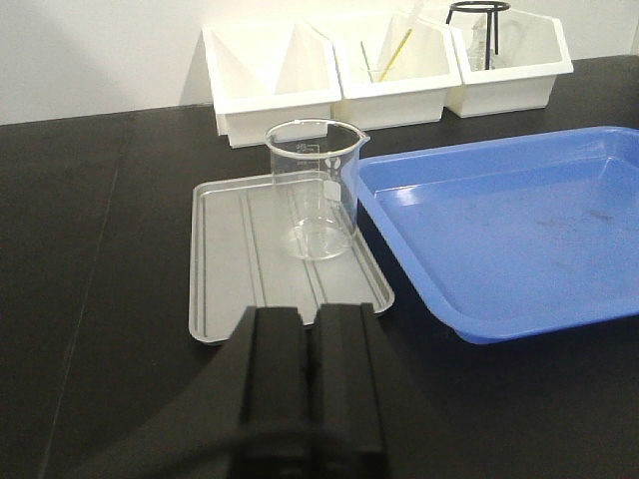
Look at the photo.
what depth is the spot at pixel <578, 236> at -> About 41.4 cm
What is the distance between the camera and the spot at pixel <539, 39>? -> About 68.5 cm
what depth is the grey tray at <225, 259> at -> About 40.9 cm
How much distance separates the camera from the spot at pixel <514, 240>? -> About 41.3 cm
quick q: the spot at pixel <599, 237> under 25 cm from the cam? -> Nope
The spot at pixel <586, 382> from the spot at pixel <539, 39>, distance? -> About 54.9 cm
